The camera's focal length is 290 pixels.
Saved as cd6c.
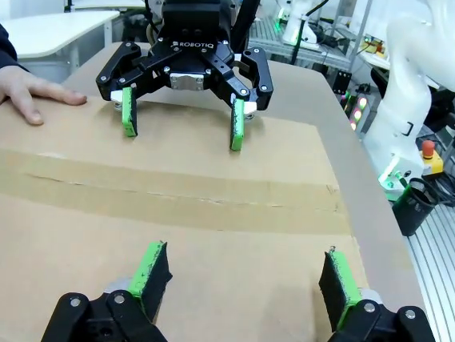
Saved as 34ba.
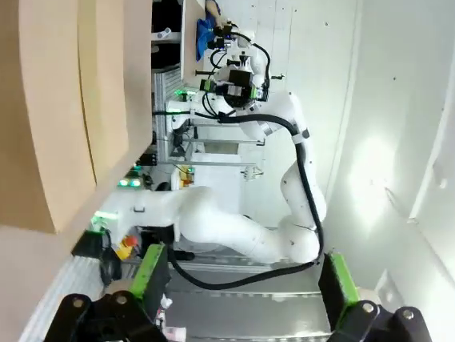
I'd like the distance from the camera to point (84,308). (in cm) 8.3 cm
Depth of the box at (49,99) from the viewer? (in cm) 23.9 cm
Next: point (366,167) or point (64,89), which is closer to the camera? point (64,89)
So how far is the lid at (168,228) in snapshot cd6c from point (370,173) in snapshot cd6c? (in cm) 37.9 cm
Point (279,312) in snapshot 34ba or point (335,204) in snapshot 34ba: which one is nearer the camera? point (279,312) in snapshot 34ba
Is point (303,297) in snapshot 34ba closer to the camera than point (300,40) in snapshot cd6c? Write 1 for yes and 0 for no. 0
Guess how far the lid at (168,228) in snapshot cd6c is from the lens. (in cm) 16.3 cm
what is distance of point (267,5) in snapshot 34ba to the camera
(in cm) 287.7 cm
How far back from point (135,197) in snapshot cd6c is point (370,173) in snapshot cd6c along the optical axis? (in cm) 25.5 cm
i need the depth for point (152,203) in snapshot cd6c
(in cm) 17.5 cm
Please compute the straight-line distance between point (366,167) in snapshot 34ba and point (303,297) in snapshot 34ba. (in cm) 178.8 cm
